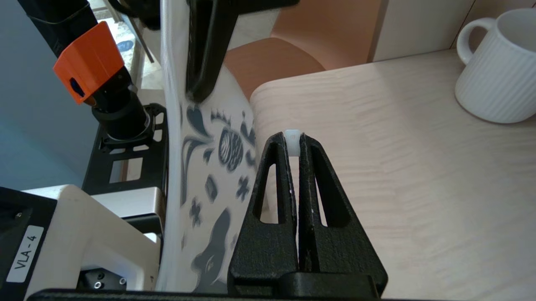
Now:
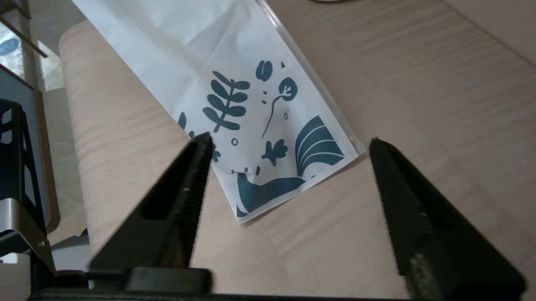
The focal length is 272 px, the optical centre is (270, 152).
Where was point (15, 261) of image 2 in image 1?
[154, 240]
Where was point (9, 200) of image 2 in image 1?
[155, 189]
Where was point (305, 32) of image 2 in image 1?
[467, 141]
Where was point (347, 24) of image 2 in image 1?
[505, 144]
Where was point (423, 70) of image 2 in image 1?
out of view
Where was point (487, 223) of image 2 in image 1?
out of view
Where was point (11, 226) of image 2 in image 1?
[154, 210]
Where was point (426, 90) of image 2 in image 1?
out of view
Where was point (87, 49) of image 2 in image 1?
[284, 103]
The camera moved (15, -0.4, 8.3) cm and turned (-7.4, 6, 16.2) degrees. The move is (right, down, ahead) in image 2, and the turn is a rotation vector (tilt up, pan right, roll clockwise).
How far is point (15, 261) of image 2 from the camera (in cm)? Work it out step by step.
Same point in image 1: (154, 240)
Lens distortion: small
Without the rotation = (154, 240) rotated by (7.4, -6, -16.2) degrees = (150, 239)
Disparity in x = 150 − 15 = 135 px
Pixels from centre = 150 − 270 = -120 px
Depth = (focal length × move right − pixels from centre × move ahead) / disparity = (272 × 15 − (-120) × 8.3) / 135 = (4080 − (-996)) / 135 = 5076 / 135 = 37.6 cm
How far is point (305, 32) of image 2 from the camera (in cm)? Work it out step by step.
Same point in image 1: (467, 141)
Lens distortion: small
Without the rotation = (467, 141) rotated by (7.4, -6, -16.2) degrees = (416, 59)
Disparity in x = 416 − 305 = 111 px
Pixels from centre = 416 − 270 = 146 px
Depth = (focal length × move right − pixels from centre × move ahead) / disparity = (272 × 15 − 146 × 8.3) / 111 = (4080 − 1211.8) / 111 = 2868.2 / 111 = 25.8 cm
